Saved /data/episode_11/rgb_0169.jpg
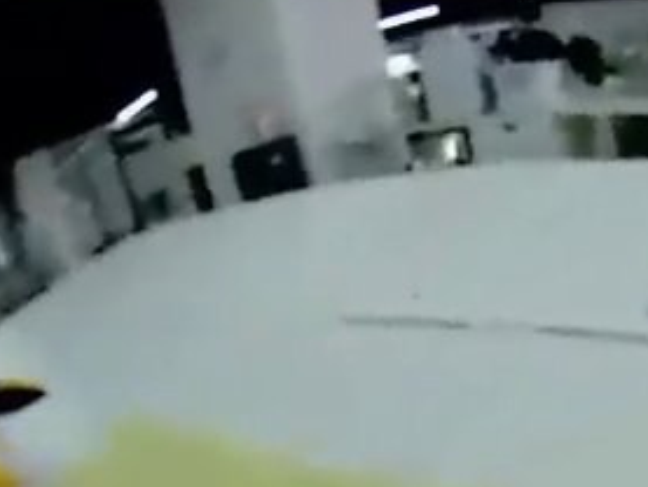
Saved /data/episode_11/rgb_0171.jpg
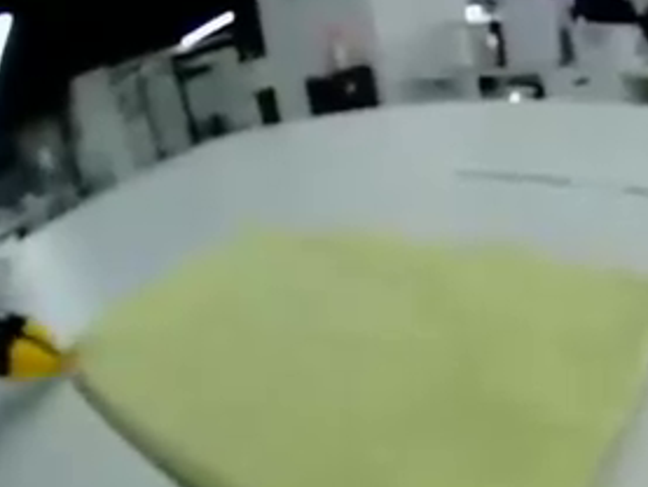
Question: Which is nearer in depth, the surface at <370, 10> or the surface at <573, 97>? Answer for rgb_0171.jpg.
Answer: That's the surface at <573, 97>.

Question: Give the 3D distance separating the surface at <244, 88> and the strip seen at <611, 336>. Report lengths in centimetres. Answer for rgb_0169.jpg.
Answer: About 284.3 centimeters.

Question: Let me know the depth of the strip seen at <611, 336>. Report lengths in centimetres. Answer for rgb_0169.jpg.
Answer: I'd say 28.1 centimeters.

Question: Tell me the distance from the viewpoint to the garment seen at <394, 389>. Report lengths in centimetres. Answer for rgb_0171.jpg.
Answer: The garment seen at <394, 389> sits about 18.5 centimeters away.

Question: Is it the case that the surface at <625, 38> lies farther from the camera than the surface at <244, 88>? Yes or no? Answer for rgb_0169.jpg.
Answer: Yes

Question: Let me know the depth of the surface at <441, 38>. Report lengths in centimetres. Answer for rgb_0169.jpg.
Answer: I'd say 224.7 centimeters.

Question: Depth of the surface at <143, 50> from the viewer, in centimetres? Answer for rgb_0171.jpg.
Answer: Depth: 547.6 centimeters.

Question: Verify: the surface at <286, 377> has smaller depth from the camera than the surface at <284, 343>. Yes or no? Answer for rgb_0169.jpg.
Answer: Yes

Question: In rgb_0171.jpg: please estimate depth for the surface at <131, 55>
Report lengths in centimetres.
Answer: 539.7 centimeters or so.

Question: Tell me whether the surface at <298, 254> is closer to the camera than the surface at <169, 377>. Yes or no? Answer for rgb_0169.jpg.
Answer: No

